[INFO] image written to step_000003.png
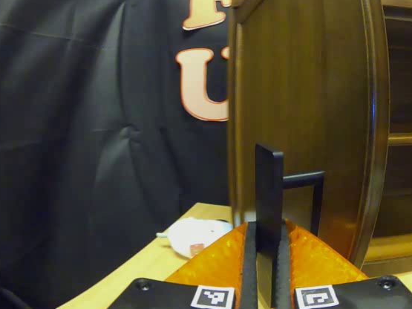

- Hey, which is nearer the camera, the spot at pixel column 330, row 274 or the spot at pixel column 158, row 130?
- The spot at pixel column 330, row 274.
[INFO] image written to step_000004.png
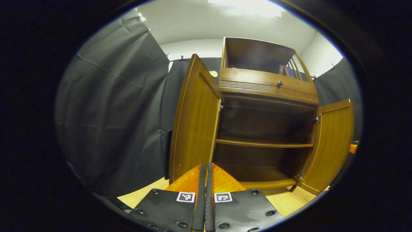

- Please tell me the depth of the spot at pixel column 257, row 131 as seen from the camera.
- Roughly 0.724 m.
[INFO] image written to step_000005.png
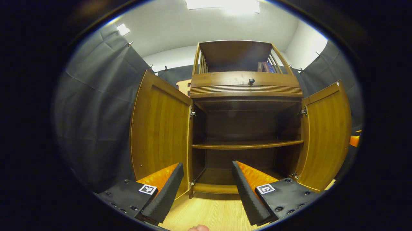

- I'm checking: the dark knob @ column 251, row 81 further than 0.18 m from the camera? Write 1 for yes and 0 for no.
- 1
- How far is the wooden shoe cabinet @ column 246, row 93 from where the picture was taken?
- Roughly 0.422 m.
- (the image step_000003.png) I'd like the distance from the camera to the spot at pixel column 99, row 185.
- Roughly 0.911 m.
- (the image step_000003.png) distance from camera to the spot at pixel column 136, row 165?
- Roughly 1.019 m.
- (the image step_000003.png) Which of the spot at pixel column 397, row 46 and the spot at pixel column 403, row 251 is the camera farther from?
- The spot at pixel column 397, row 46.
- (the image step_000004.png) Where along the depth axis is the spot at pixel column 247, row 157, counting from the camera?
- Roughly 0.735 m.
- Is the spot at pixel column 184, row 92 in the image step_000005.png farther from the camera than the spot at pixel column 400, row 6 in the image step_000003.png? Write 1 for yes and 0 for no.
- 1
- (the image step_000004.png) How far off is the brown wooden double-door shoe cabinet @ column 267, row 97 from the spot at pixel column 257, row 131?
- Roughly 0.404 m.
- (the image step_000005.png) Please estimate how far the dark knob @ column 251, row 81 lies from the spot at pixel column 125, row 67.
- Roughly 1.042 m.
